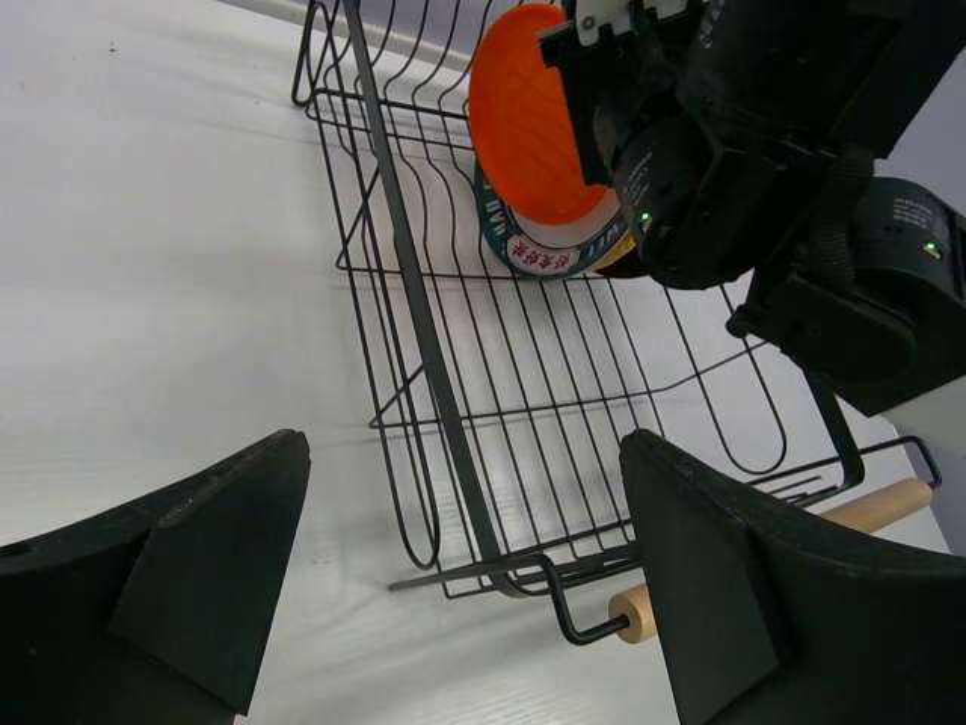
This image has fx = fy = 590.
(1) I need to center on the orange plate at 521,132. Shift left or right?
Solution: right
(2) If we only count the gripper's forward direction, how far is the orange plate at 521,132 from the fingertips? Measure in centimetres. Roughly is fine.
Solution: 34
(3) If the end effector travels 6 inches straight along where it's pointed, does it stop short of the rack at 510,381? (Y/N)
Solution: Y
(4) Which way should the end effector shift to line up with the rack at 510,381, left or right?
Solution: right
